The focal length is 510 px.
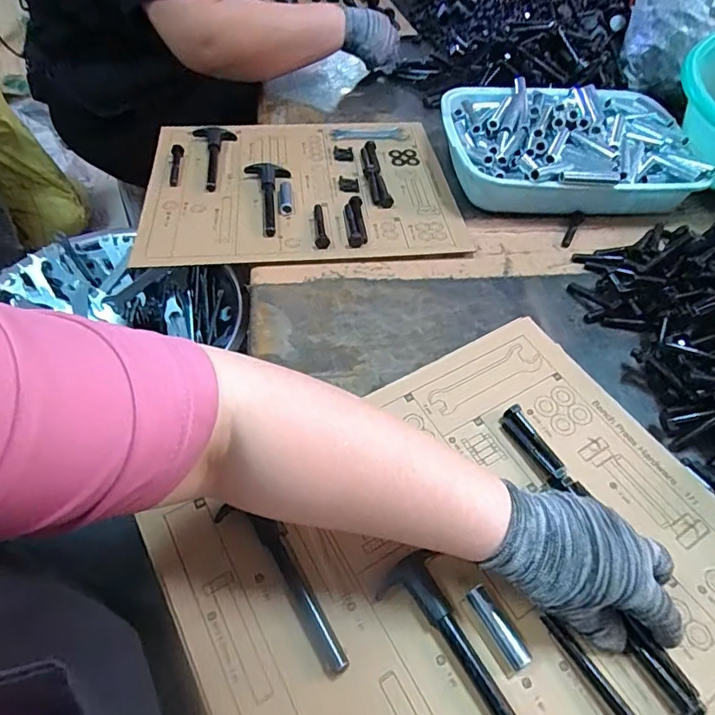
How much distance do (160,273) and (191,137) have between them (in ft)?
0.65

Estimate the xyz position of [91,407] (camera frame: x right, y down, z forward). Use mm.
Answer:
(-103, 19, 198)

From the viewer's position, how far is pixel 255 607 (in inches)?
13.15

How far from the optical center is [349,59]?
34.71 inches

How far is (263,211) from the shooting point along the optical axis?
609 mm

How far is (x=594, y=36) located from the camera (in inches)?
32.71

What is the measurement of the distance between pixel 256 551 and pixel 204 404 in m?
0.16

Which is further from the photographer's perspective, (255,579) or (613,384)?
(613,384)

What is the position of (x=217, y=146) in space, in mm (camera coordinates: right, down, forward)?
(-193, -291, 690)

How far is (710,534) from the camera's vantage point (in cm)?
38.5

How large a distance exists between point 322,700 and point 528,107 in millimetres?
691

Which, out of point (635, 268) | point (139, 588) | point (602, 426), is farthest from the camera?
point (635, 268)

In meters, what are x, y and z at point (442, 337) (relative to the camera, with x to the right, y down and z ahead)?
(0.084, -0.020, 0.506)

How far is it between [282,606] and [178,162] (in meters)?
0.57

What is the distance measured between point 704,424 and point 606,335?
0.12 meters

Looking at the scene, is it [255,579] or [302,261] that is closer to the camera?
[255,579]

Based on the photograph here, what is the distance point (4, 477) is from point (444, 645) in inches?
10.66

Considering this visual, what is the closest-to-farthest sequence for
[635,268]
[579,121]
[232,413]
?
[232,413], [635,268], [579,121]

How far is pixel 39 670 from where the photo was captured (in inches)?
5.87

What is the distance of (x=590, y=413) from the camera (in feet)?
1.45

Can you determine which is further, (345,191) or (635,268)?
(345,191)

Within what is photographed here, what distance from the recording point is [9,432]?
0.17 m

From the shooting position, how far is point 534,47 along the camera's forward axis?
2.621ft
